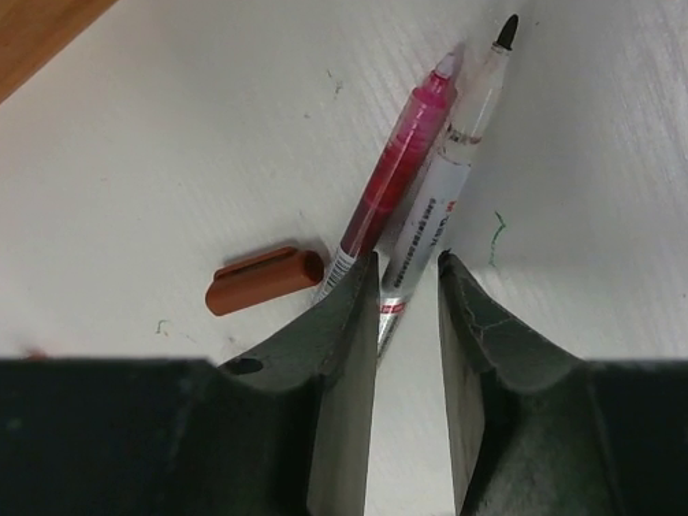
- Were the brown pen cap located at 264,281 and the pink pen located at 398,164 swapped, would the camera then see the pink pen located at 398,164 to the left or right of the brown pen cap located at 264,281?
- Left.
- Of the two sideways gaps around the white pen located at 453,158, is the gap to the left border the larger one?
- Yes.
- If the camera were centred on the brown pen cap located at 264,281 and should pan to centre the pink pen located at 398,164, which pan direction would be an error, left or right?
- Left.
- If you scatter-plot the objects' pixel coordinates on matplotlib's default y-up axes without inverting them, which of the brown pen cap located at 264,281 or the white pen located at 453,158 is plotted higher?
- The brown pen cap.
